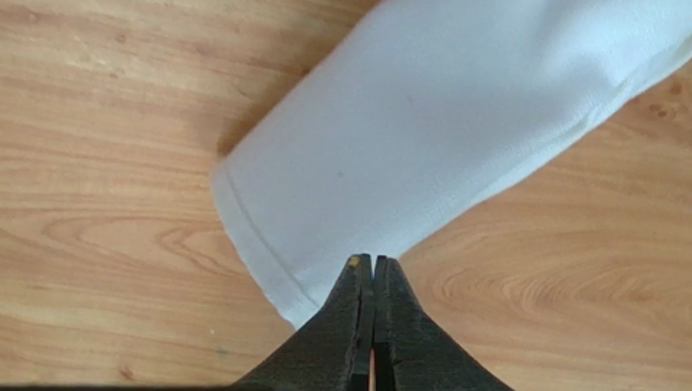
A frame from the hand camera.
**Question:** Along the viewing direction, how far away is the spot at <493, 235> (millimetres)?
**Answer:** 283

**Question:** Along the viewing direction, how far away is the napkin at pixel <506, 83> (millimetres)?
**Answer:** 197

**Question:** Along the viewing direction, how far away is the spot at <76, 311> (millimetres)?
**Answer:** 274

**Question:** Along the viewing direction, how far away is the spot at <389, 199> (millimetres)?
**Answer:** 208

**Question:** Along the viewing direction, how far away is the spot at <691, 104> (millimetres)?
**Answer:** 259

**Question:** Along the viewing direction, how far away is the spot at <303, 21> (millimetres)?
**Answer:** 220

